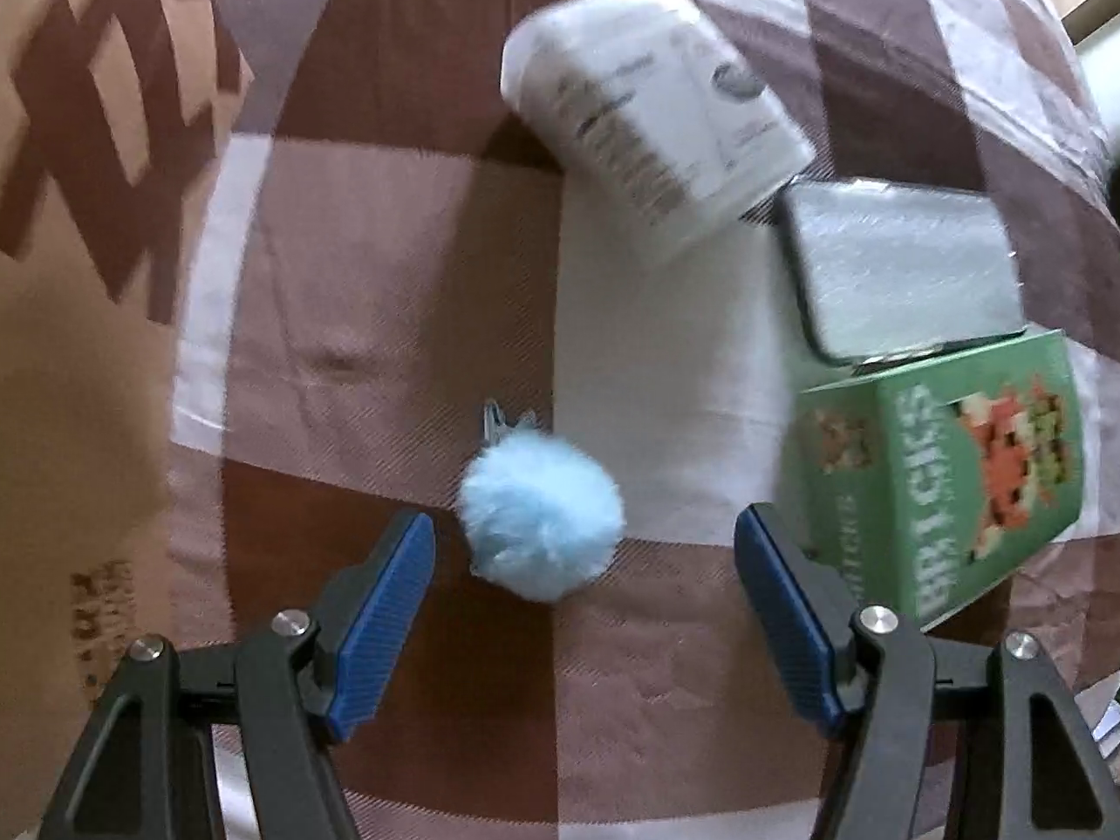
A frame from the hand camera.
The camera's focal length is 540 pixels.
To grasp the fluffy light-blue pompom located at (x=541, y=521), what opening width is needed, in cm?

approximately 4 cm

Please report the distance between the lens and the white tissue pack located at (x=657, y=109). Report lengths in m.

approximately 0.13 m

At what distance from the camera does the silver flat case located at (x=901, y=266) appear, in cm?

approximately 18 cm

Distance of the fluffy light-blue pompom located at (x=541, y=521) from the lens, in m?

approximately 0.12 m

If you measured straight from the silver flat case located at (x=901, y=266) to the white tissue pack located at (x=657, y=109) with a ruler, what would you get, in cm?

approximately 12 cm

